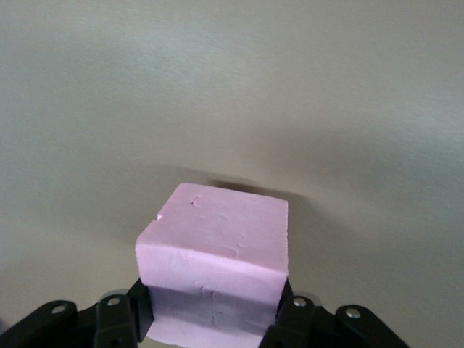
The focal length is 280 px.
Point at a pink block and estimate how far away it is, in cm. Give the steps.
Pixel: (213, 255)
Endpoints: (138, 265), (287, 265)
Apparent size = 287 - 138 = 149 px
True size ≈ 6.1 cm
Depth = focal length × true size / apparent size = 280 × 6.1 / 149 = 11.5 cm
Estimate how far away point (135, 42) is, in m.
0.183
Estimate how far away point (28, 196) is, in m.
0.226
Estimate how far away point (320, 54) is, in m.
0.167
